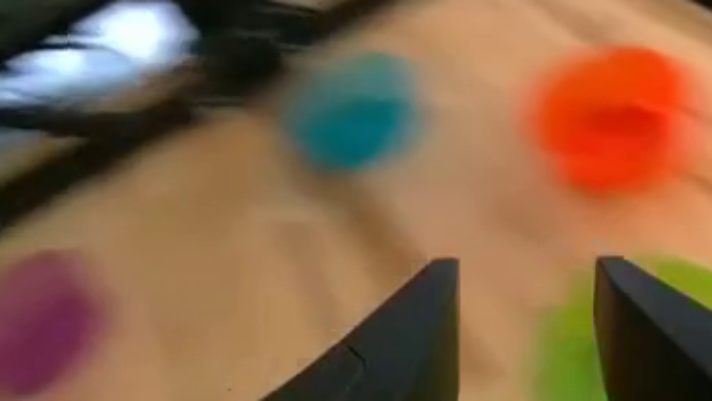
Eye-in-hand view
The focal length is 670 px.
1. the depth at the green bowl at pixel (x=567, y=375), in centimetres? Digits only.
37.5
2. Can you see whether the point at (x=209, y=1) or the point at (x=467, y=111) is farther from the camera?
point at (x=209, y=1)
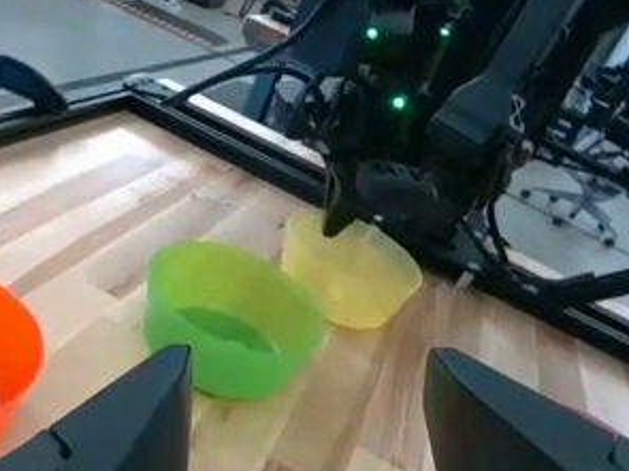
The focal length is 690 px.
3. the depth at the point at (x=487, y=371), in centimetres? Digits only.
9.8
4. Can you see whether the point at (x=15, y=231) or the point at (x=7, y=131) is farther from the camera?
point at (x=7, y=131)
